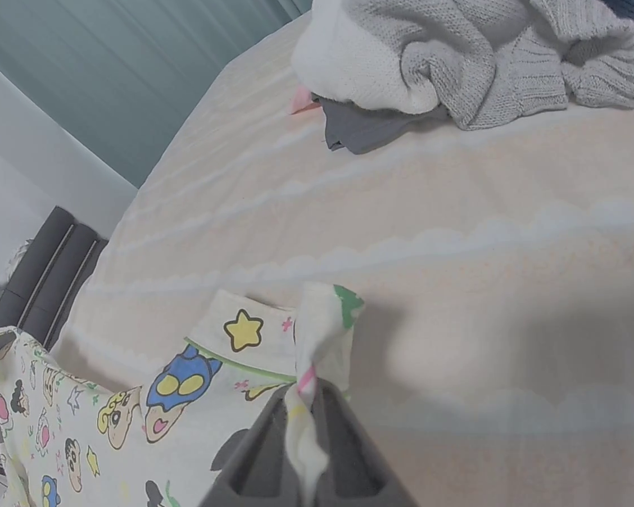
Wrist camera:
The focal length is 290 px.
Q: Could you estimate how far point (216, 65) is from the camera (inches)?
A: 48
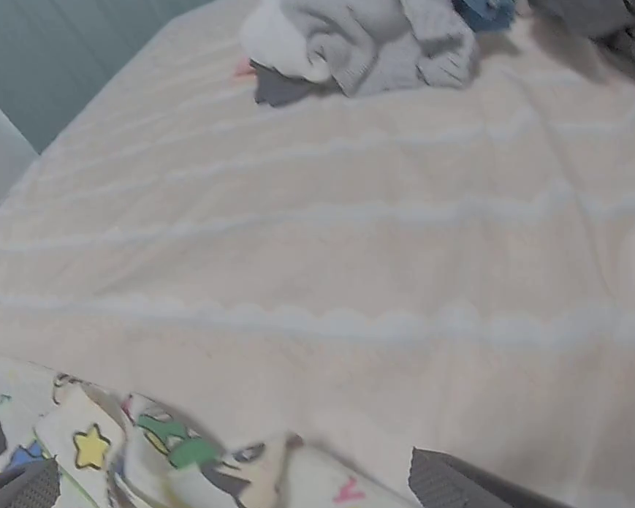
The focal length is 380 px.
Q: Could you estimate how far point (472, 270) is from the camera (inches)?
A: 8
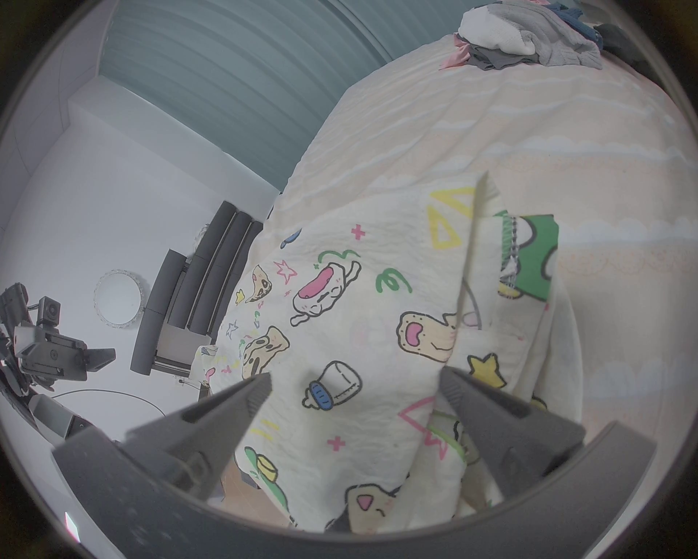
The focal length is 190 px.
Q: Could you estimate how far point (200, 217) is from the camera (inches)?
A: 56
